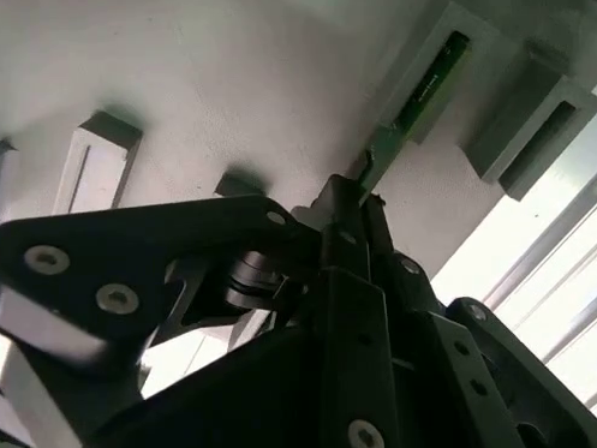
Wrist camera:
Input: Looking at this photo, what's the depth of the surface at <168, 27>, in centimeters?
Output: 14.4 centimeters
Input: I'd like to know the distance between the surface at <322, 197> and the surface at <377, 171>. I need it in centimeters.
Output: 1.9 centimeters
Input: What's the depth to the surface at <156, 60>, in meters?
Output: 0.150 meters
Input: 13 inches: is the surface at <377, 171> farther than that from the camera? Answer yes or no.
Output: no
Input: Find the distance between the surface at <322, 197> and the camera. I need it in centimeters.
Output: 15.1 centimeters
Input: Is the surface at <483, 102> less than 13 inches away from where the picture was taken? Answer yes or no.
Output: yes
